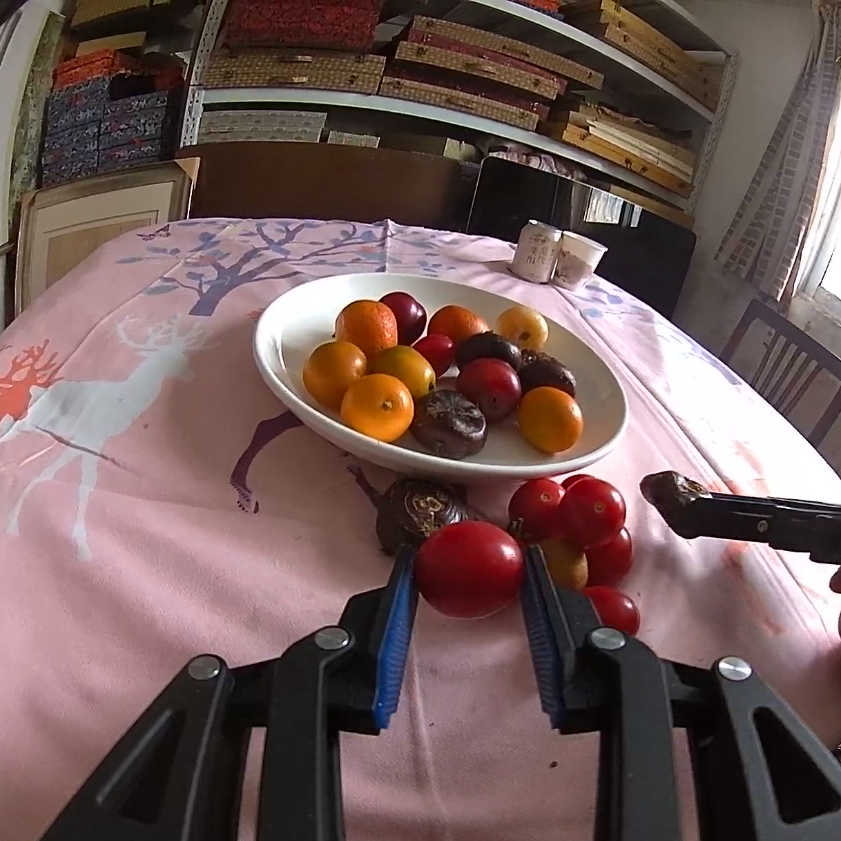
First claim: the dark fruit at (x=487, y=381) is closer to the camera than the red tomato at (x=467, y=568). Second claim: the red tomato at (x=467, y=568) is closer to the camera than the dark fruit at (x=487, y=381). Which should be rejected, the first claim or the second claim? the first claim
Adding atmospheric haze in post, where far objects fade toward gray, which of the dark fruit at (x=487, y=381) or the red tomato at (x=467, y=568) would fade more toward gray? the dark fruit
